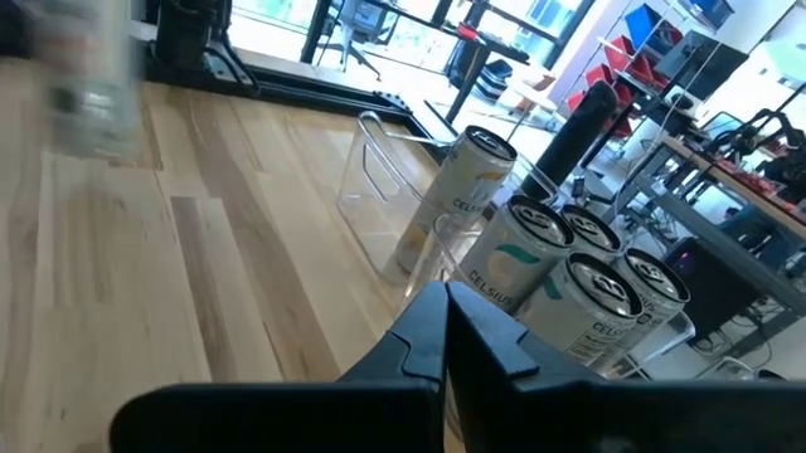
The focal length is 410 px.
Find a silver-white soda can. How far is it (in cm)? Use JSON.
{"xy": [480, 161], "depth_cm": 33.7}
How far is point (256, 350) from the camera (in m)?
0.295
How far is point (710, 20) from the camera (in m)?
3.394
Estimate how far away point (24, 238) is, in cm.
28.2
